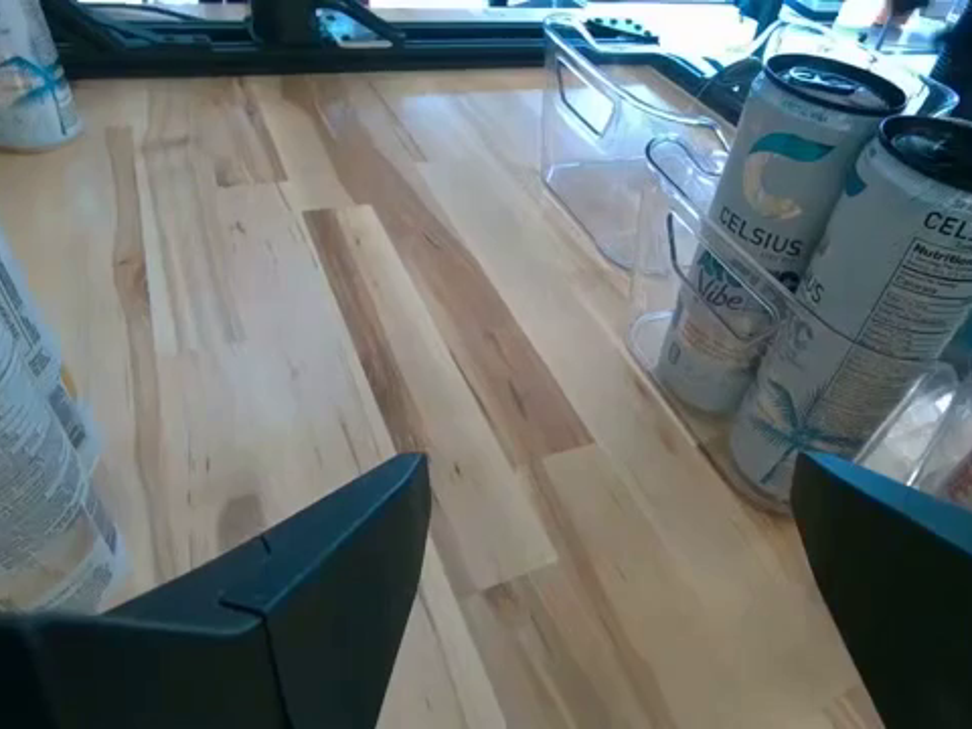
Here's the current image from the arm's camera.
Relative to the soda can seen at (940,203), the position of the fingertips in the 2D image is lower.
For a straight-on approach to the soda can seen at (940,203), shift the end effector 103 mm right and 32 mm up.
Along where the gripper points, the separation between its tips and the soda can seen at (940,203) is 105 mm.
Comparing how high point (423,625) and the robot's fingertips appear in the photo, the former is lower.
